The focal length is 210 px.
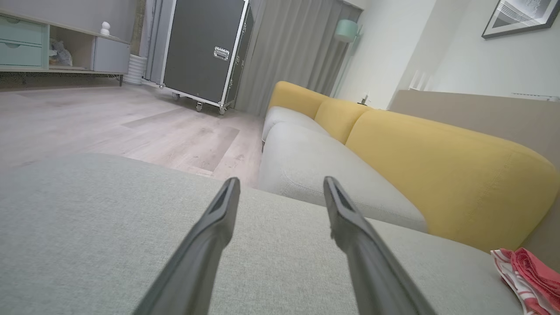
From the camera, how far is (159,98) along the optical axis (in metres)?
2.469

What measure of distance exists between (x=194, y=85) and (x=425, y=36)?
2220mm

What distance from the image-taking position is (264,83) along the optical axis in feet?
11.255

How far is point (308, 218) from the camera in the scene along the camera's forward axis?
1.274 ft

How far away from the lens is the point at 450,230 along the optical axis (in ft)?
2.301

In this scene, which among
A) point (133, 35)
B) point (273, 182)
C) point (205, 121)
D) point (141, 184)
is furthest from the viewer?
point (133, 35)

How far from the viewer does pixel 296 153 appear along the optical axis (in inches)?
33.68

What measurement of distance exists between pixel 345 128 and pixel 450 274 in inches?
58.50

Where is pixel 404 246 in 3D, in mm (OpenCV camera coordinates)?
(236, 150, 398)

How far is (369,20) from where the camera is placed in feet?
9.152

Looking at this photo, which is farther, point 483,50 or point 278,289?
point 483,50

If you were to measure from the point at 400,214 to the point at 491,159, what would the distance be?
0.333 m

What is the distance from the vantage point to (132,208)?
0.269 m

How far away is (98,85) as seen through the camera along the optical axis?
2118mm

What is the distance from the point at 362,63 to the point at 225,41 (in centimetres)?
162.1

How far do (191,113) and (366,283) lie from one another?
2.562 metres

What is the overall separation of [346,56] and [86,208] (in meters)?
3.767

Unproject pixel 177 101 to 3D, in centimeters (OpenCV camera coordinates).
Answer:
(-124.4, -79.8, 257.3)

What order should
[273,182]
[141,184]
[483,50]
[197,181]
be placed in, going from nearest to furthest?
1. [141,184]
2. [197,181]
3. [273,182]
4. [483,50]

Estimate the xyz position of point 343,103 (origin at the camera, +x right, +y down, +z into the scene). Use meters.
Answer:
(0.600, -0.600, 2.013)

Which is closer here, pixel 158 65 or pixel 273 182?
pixel 273 182

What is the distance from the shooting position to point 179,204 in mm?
304

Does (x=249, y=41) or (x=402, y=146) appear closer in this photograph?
(x=402, y=146)
